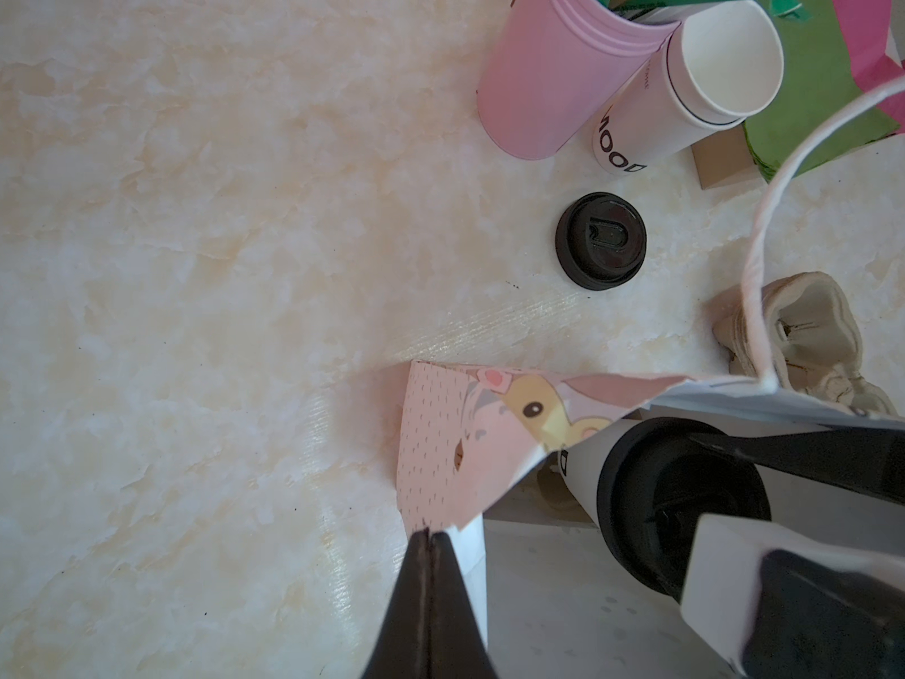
From the takeout coffee near (590, 470), the jaws are off to the left as seen in the photo.
The takeout coffee near (590, 470) is the target; the vertical direction the loose black lid near (600, 241) needs to travel in the image is down.
From the camera's view, the hand is located, with respect to the loose black lid near (600, 241), on the left.
Pushing the takeout coffee near (590, 470) to the loose black lid near (600, 241) moves it, in depth from the camera, farther
